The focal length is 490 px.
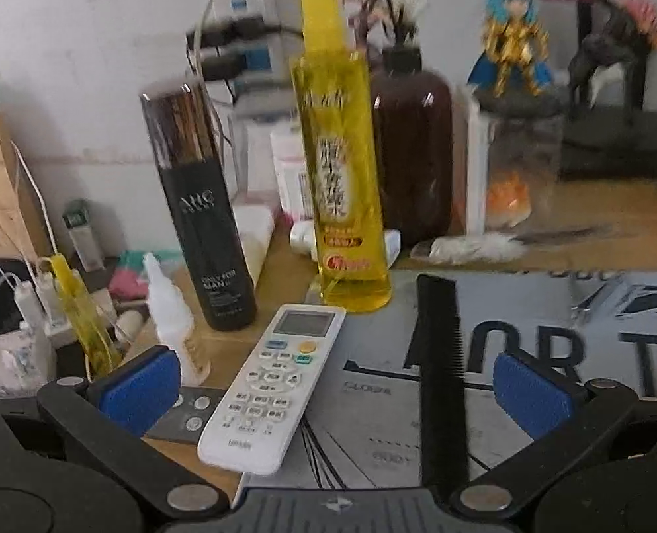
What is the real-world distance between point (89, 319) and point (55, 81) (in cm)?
40.2

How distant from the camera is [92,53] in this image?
0.629 metres

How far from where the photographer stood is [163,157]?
25.1 centimetres

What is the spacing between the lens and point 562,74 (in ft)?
1.526

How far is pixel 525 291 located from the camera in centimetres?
31.2

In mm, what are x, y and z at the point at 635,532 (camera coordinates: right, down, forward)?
(35, 32, 43)

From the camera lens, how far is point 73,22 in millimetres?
600

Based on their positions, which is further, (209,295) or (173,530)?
(209,295)

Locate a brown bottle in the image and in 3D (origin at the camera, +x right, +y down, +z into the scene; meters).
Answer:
(411,155), at (0.058, -0.077, 0.335)

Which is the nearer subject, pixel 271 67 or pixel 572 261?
pixel 572 261

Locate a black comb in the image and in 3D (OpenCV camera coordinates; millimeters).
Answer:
(440, 380), at (62, 64, 264)

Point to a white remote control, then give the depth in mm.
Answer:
[273, 387], 257 mm

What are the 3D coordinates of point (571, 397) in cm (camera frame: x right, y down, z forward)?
(5.0, 2.8, 9.1)

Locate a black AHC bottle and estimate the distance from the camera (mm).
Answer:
(199, 208), 270 mm

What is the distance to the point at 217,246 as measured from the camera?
287mm

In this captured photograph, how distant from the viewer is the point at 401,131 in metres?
0.326

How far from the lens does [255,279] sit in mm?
357

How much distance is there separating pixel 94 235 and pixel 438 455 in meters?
0.806

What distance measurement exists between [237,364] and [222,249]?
7.1 cm

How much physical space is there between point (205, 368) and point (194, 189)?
107 mm

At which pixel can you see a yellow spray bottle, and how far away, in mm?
(338,175), 264 mm

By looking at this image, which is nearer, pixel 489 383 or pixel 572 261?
pixel 489 383
